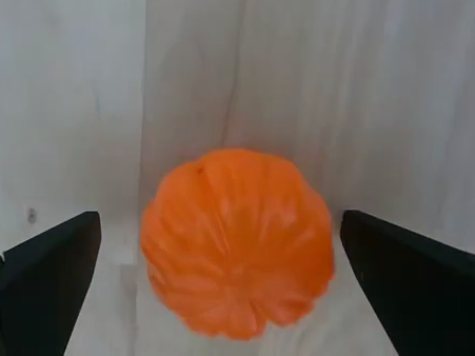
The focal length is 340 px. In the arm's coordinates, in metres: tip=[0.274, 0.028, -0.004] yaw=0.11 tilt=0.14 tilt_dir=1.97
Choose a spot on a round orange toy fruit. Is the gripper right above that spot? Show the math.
Round orange toy fruit: at (237, 239)
Where the gripper would land: (224, 229)
Gap right in the image ~ 0.002 m
Gap up in the image ~ 0.009 m, ignoring height (the point only appears below the landing spot because of the viewpoint)
Image right, in the arm's axes = (cos(yaw), sin(yaw)) = (cos(0.11), sin(0.11)) = (0.994, 0.110)
Image up, in the arm's axes = (-sin(yaw), cos(yaw)) = (-0.110, 0.994)
Move = gap right * image right + gap up * image up = 0.002 * (0.994, 0.110) + 0.009 * (-0.110, 0.994) = (0.001, 0.009) m
Target = tip + move = (0.274, 0.028) + (0.001, 0.009) = (0.275, 0.037) m
Distance to move = sqrt(0.001**2 + 0.009**2) = 0.009 m
Lined up (within 0.02 m)? 0.009 < 0.02, so yes
